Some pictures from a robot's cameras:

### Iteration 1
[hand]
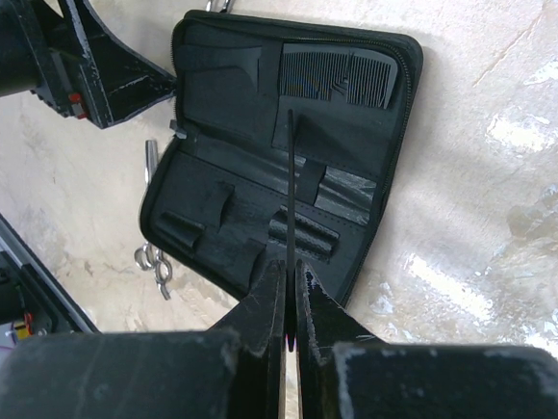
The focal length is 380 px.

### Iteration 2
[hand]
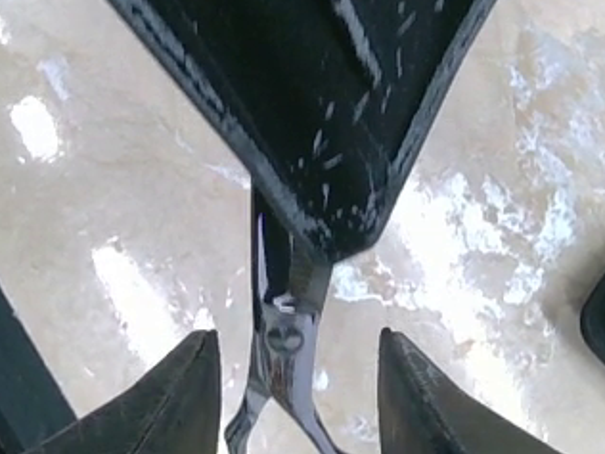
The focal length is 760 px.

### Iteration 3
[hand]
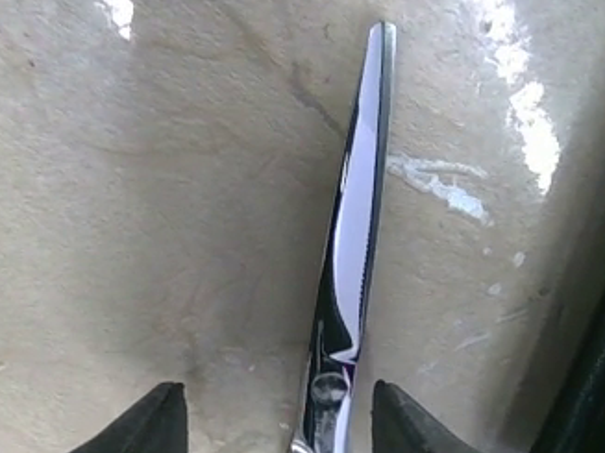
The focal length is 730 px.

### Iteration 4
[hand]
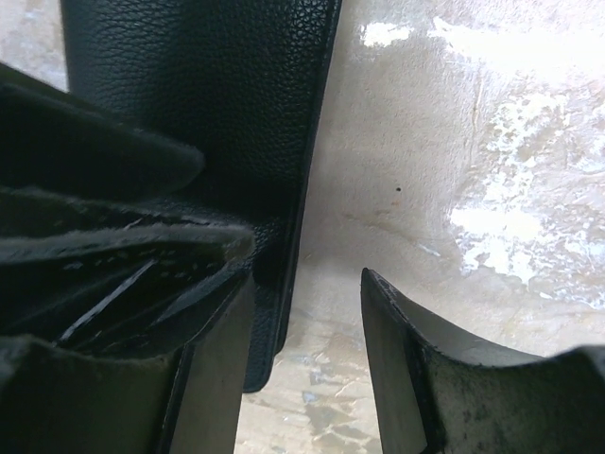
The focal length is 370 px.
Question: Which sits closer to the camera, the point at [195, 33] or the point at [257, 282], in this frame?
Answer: the point at [195, 33]

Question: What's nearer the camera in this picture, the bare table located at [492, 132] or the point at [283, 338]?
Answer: the bare table located at [492, 132]

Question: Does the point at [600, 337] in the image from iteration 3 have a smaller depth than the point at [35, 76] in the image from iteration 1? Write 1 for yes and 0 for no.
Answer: 1

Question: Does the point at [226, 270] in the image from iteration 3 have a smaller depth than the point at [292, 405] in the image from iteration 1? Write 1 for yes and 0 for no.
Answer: 0

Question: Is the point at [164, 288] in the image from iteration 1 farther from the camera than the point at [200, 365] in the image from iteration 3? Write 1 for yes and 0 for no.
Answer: 1

